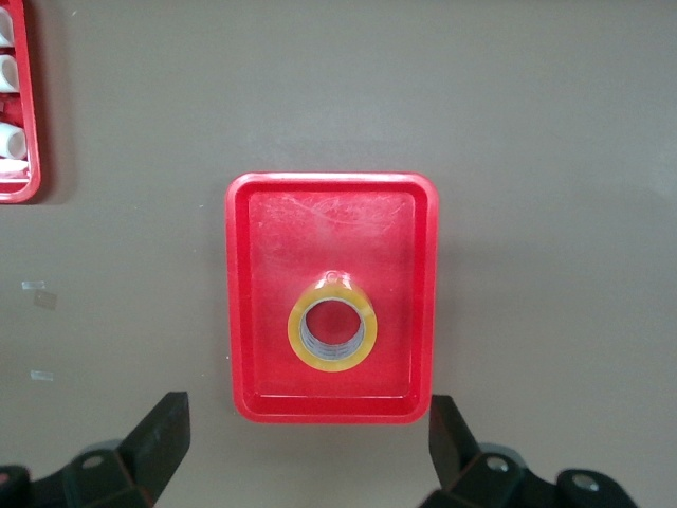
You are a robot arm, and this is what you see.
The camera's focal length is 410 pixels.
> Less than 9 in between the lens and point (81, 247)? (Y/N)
N
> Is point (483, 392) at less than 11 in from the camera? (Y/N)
N
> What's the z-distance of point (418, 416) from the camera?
approx. 21.5 in
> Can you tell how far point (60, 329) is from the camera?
approx. 22.3 in
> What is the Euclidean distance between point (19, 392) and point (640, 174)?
approx. 35.6 in
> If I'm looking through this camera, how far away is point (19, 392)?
approx. 22.9 in
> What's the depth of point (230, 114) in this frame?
approx. 20.6 in
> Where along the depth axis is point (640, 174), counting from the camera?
approx. 20.8 in
